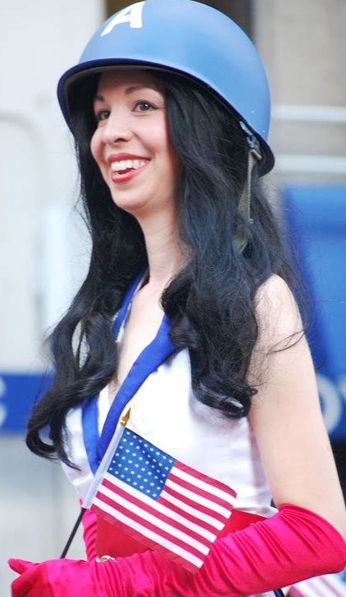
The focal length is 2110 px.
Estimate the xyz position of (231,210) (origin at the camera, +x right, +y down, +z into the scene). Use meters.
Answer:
(0.13, -0.20, 4.75)

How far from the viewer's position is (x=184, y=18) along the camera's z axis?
482 cm

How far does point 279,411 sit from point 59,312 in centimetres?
564

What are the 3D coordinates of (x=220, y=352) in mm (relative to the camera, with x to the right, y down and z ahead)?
(98, 112, 4370)

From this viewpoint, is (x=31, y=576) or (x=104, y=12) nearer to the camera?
(x=31, y=576)

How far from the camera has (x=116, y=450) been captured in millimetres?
4326

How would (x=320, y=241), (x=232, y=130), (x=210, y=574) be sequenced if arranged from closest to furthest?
(x=210, y=574) → (x=232, y=130) → (x=320, y=241)

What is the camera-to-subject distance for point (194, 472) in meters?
4.19

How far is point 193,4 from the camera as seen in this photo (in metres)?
4.91

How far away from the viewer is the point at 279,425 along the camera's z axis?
14.1ft

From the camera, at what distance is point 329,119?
1140 centimetres

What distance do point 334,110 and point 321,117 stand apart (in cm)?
9

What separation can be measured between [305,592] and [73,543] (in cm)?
196

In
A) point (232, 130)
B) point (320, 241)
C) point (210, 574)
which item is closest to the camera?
point (210, 574)

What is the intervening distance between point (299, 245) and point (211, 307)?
3.47ft

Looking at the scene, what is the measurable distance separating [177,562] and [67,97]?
5.57 feet

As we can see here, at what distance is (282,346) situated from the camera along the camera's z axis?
4.34 m

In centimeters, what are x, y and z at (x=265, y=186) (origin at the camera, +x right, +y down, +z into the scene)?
(23, -28, 519)

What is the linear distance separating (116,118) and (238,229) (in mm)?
404

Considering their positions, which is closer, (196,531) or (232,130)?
(196,531)

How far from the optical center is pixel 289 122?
37.0ft

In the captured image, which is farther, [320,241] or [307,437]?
[320,241]

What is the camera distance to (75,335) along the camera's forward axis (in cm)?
571
